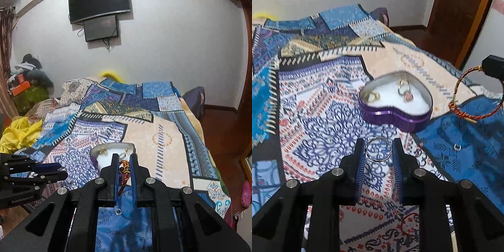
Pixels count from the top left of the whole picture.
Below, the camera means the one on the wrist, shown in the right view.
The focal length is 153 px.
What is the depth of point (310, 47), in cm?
27.5
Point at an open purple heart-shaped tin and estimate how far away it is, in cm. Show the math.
Pixel: (379, 116)
Opposite edges: (361, 90), (433, 108)
Size in the image = √((433 - 361)² + (108 - 90)²) = 74 px
True size ≈ 10.1 cm
Distance = focal length · true size / size in the image = 153 · 10.1 / 74 = 20.9 cm
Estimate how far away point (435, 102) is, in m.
0.239
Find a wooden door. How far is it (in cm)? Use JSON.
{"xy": [466, 0], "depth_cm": 123.9}
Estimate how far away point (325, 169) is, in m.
0.148
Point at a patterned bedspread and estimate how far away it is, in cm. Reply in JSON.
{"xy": [320, 124], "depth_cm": 19.3}
